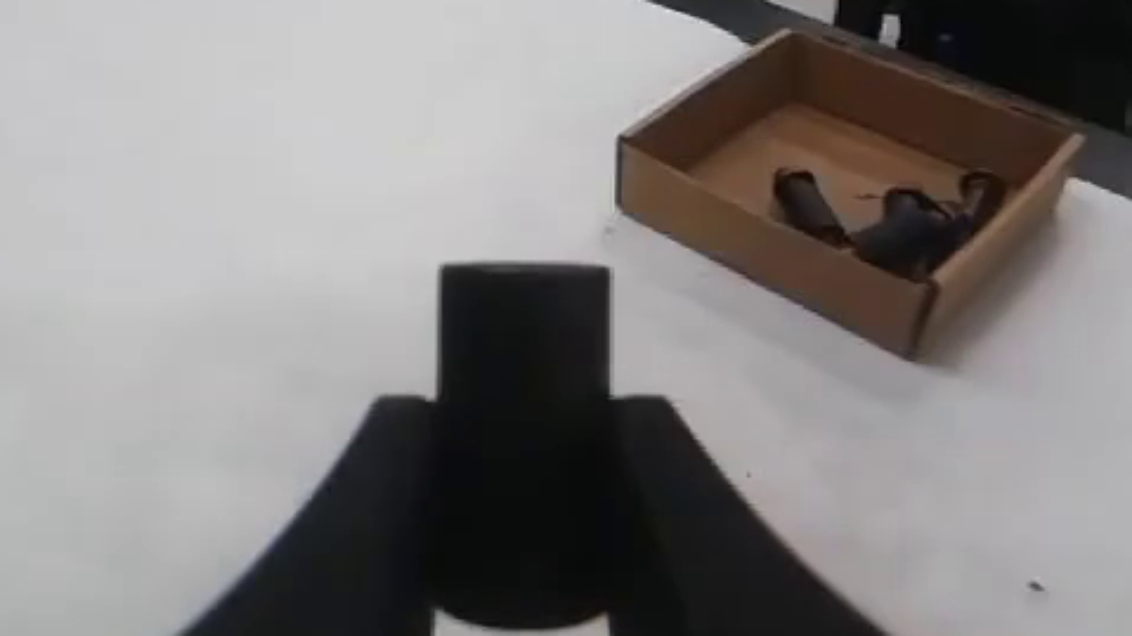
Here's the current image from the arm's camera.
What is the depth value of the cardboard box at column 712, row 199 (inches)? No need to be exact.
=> 20
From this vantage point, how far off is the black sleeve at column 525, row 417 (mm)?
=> 108
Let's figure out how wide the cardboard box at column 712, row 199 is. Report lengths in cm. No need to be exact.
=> 16
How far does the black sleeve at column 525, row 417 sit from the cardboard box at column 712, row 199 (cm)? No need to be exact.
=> 40
